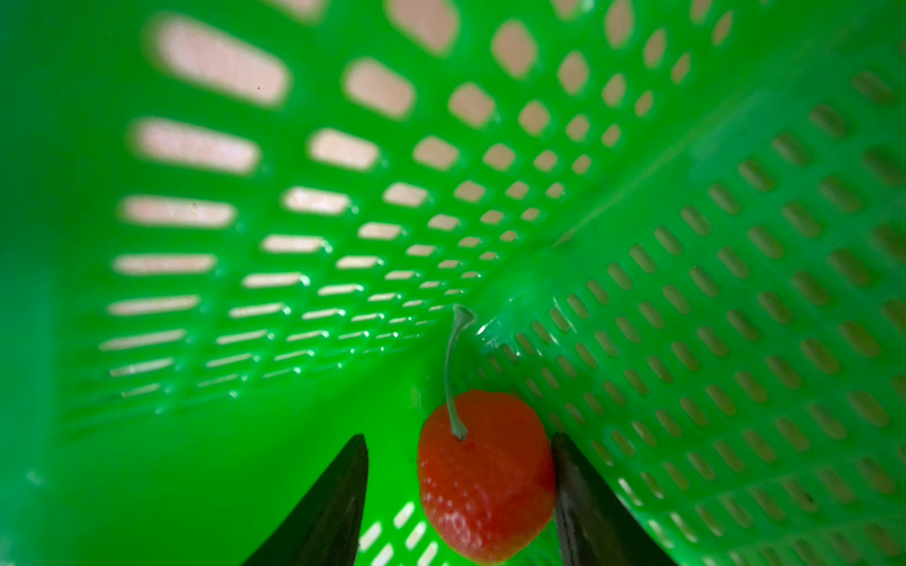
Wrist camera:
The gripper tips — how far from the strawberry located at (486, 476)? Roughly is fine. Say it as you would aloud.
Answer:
Thirteen millimetres
